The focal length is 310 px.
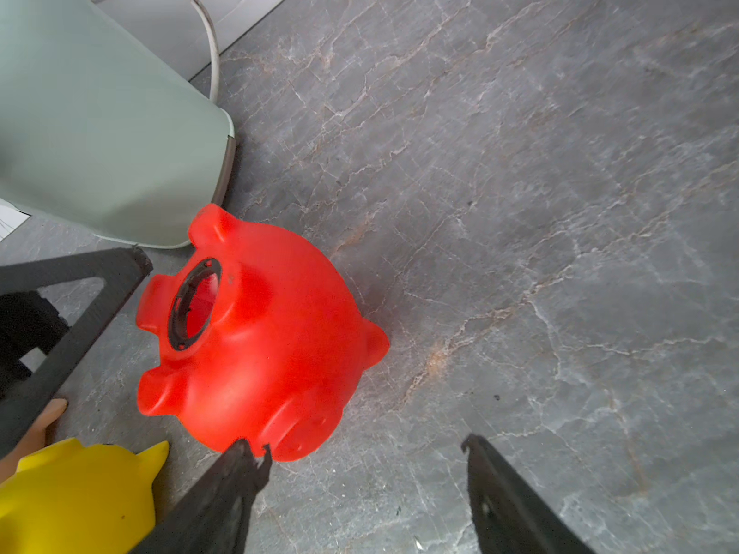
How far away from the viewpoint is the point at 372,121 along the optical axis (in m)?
0.244

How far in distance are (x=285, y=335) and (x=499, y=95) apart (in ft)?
0.645

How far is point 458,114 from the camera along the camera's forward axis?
0.707 feet

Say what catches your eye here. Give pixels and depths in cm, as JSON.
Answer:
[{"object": "yellow piggy bank", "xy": [68, 494], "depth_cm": 19.1}]

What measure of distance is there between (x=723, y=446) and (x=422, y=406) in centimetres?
12.8

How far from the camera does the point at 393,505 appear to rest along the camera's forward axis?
182mm

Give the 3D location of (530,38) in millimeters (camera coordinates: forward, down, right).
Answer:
(206, -145, 105)

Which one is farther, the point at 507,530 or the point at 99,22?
the point at 99,22

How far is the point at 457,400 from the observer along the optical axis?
0.591 ft

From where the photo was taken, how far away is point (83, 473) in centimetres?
20.3

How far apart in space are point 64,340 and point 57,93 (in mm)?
143

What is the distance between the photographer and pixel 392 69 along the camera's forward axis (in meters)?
0.246

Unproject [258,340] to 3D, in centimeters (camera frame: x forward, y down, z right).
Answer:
(12.3, 2.4, -4.5)

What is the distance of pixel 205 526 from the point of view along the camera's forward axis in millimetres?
65

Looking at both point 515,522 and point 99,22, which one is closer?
point 515,522

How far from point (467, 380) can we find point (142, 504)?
25.1cm

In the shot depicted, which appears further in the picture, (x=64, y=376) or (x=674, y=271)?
(x=674, y=271)

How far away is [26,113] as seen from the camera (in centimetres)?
16.3
